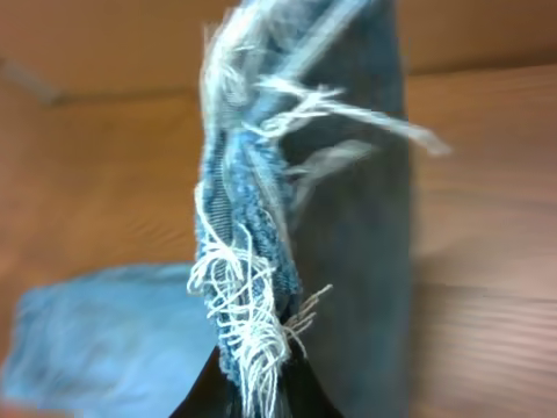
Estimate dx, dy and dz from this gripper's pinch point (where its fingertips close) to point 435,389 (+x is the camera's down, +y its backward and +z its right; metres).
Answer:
(0.134, -0.264, 0.152)

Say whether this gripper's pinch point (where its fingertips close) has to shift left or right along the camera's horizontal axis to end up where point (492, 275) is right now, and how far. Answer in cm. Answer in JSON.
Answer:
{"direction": "right", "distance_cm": 21.2}

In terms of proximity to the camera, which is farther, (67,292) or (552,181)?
(67,292)

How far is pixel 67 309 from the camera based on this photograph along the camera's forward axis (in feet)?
1.970

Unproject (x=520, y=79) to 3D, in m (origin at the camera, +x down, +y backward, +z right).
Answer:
(-0.145, -0.435, 0.271)

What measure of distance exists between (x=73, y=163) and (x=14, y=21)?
0.283m

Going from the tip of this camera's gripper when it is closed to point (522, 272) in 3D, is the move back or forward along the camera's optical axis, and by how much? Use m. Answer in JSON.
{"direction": "forward", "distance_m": 0.271}

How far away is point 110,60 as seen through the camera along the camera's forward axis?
0.622 metres

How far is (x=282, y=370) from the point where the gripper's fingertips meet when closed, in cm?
2.8

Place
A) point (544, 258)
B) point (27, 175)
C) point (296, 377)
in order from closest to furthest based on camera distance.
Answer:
point (296, 377) → point (544, 258) → point (27, 175)

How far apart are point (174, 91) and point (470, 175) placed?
50.7 centimetres

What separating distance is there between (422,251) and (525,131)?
16.7 cm

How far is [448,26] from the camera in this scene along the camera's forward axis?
1.315 ft

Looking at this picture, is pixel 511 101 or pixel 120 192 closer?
pixel 511 101

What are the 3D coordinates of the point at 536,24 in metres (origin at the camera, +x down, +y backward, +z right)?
(-0.179, -0.378, 0.251)

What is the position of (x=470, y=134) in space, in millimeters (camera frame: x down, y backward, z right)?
(-85, -436, 216)

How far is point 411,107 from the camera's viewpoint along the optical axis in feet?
1.577

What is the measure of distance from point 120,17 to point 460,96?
1.484 feet

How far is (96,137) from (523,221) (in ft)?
2.455

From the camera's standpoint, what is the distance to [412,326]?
0.387 m

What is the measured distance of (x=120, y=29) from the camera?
1.726 feet

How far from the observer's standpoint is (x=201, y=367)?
0.466 meters

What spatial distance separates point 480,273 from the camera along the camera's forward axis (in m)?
0.380

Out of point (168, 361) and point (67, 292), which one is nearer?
point (168, 361)

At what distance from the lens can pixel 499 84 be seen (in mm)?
443

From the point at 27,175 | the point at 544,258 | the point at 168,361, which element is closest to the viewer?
the point at 544,258

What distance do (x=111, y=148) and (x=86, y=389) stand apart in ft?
1.429
